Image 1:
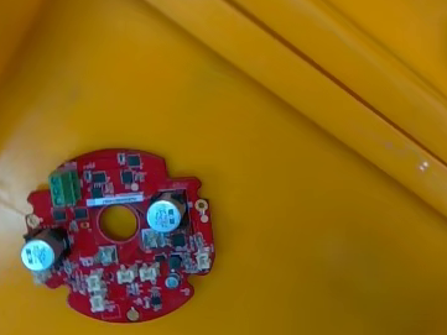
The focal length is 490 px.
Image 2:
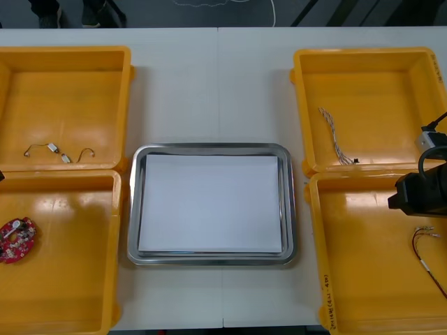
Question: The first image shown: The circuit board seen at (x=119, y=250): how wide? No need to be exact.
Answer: 4 inches

